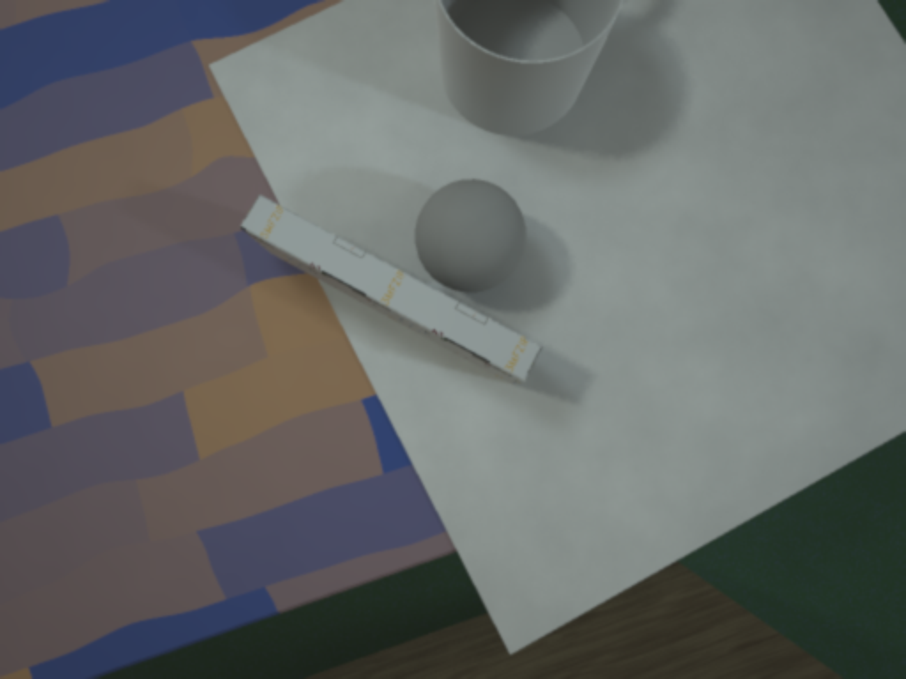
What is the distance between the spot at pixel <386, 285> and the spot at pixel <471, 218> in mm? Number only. 50
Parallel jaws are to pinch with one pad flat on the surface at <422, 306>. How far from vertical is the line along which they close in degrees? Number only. 0
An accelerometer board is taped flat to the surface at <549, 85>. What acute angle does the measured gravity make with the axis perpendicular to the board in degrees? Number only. 88
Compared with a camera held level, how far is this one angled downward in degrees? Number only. 84
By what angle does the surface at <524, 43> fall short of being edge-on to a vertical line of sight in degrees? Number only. 90
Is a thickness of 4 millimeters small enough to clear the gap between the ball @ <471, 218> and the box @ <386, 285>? Yes
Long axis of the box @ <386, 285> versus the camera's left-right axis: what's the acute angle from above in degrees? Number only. 29
